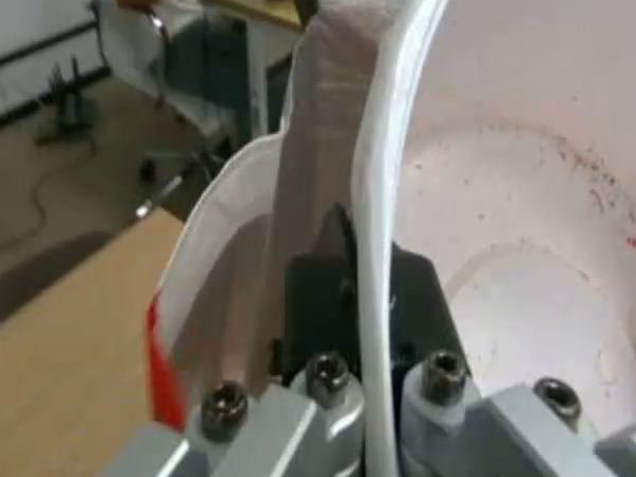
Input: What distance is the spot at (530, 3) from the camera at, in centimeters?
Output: About 18.6 centimeters.
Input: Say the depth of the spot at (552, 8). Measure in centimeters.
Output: It's roughly 18.9 centimeters from the lens.
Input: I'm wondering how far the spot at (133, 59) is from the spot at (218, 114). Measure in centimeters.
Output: I get 40.4 centimeters.
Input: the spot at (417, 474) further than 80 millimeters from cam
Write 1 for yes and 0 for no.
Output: 1
